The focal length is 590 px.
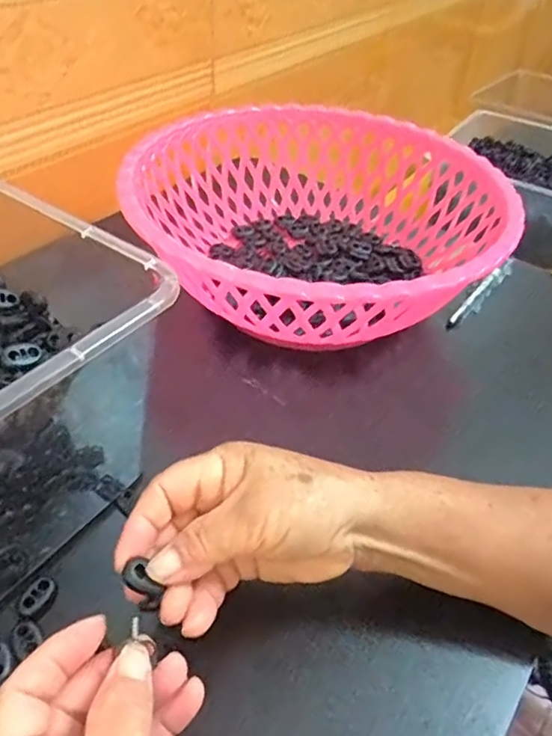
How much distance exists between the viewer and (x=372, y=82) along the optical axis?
103.8cm

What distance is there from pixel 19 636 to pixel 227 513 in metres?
0.130

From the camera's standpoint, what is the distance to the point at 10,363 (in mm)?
312

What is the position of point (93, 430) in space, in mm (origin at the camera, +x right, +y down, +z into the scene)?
(-93, 32, 302)

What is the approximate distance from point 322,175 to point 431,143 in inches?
4.22

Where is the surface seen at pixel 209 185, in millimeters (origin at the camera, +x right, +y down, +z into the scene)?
(-61, -169, 546)

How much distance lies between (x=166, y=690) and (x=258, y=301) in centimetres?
22.6

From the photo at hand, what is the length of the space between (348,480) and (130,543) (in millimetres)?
103

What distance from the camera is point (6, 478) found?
0.848 ft

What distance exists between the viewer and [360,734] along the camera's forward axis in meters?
0.337

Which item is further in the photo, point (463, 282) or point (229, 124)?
point (229, 124)

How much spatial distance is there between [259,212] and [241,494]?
1.222 ft

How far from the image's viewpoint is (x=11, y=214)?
478 millimetres

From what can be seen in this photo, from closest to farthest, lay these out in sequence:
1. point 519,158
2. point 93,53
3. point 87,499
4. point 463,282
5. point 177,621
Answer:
1. point 177,621
2. point 87,499
3. point 463,282
4. point 93,53
5. point 519,158

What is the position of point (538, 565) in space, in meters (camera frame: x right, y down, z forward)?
(0.126, 0.095, 0.282)

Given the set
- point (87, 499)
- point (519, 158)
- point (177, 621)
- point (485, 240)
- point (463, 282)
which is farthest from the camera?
point (519, 158)

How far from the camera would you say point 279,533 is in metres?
0.256

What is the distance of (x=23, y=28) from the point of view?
0.460 meters

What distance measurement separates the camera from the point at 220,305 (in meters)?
0.413

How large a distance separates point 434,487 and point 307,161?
0.390 metres

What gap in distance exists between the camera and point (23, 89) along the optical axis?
19.08 inches

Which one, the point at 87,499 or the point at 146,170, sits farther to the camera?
the point at 146,170

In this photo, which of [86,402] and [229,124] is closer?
[86,402]
